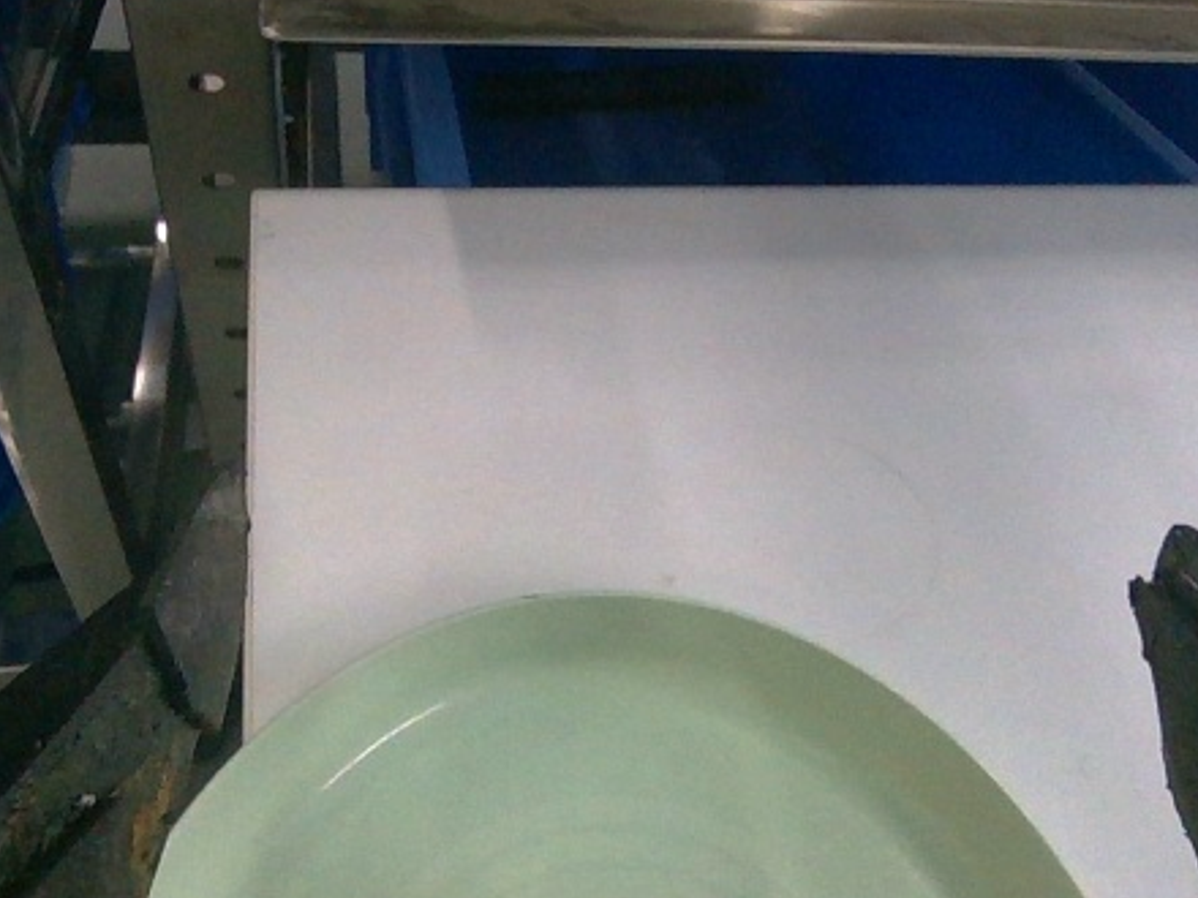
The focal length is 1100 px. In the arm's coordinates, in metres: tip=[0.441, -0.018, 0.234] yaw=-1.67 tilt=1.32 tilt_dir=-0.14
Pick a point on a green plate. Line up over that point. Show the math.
Green plate: pixel (578, 776)
Where the gripper would land: below the image
Gap right in the image ≈ 0.006 m
Gap up in the image ≈ 0.038 m
Image right, in the arm's axes = (cos(yaw), sin(yaw)) = (cos(-1.67), sin(-1.67)) = (-0.099, -0.995)
Image up, in the arm's axes = (-sin(yaw), cos(yaw)) = (0.995, -0.099)
Move = gap right * image right + gap up * image up = 0.006 * (-0.099, -0.995) + 0.038 * (0.995, -0.099) = (0.037, -0.010) m
New position = tip + move = (0.441, -0.018) + (0.037, -0.010) = (0.478, -0.028) m
Length of the move = sqrt(0.037^2 + (-0.010)^2) = 0.038 m
Lined up before the move (within 0.02 m)? 0.038 >= 0.02, so no
